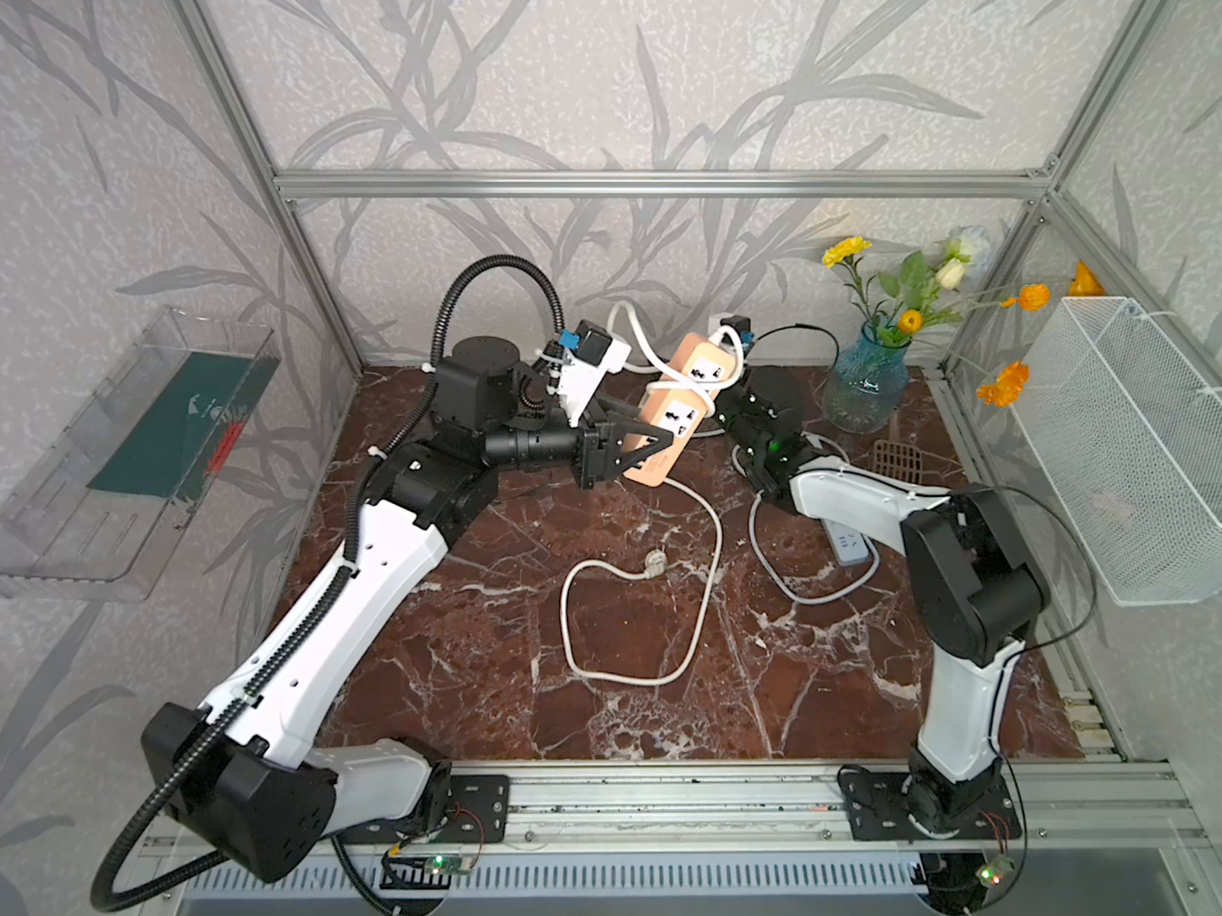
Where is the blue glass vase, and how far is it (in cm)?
(866, 383), 104.8 cm
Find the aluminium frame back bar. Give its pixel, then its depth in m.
(998, 185), 0.962 m
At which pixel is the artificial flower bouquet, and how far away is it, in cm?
(899, 307), 101.8 cm
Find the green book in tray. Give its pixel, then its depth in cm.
(176, 443), 68.6 cm
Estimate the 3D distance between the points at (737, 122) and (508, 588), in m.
0.772
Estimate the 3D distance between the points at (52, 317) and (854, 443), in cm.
111.4
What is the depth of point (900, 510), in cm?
56.5
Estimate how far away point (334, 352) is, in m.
1.195
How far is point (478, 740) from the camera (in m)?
0.806
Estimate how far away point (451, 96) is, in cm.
88.1
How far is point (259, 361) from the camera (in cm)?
75.3
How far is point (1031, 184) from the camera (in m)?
0.949
